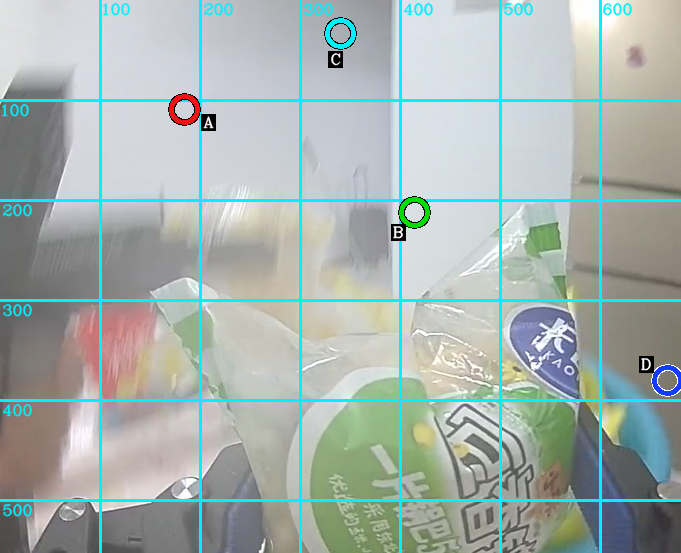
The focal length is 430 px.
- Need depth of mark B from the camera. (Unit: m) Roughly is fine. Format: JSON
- {"result_m": 2.0}
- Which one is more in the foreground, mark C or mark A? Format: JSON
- {"result": "mark A"}
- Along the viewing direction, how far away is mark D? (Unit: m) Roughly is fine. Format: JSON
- {"result_m": 1.0}
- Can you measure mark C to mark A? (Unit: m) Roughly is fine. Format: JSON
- {"result_m": 1.5}
